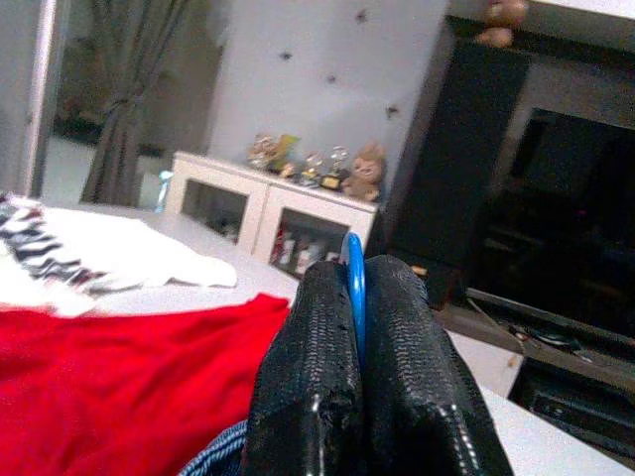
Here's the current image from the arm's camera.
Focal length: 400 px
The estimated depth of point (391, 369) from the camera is 0.060 m.
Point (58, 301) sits 0.487 m from the camera.
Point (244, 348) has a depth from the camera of 0.487 m.
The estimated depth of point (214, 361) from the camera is 0.455 m.
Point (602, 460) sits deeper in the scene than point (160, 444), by 0.210 m.
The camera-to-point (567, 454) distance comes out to 0.515 m.
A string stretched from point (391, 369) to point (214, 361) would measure 0.434 m.
